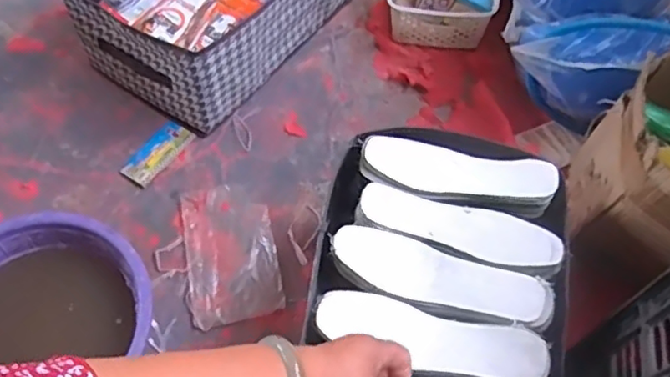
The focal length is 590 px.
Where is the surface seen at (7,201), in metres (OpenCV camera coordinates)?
(-0.515, 0.020, 0.931)

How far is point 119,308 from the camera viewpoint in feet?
2.633

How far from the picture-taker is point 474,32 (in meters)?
1.068

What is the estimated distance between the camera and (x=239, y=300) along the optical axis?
836 mm

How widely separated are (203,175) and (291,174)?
0.138 m

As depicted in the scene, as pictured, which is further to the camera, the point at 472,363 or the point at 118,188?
the point at 118,188

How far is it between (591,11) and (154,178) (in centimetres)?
70.2

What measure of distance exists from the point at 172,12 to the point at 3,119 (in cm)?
34.5

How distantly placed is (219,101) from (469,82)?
1.446ft

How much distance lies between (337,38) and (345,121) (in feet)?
0.602

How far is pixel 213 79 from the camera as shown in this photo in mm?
873

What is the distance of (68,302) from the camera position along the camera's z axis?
0.795 metres

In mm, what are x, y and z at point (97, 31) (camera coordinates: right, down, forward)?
(-372, -247, 929)

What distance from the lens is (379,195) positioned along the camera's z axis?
27.53 inches

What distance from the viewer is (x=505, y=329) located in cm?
61.1

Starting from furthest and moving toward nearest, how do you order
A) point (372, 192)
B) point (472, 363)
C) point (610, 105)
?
point (610, 105) > point (372, 192) > point (472, 363)

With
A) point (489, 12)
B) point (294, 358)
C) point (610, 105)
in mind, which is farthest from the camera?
point (489, 12)

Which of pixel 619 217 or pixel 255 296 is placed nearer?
pixel 619 217

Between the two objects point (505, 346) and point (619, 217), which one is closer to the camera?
point (505, 346)

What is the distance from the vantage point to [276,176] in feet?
3.068

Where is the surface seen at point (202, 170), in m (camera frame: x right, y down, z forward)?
(-0.210, -0.028, 0.941)

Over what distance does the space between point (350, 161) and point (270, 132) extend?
270 millimetres

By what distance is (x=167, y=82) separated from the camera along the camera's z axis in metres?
0.923
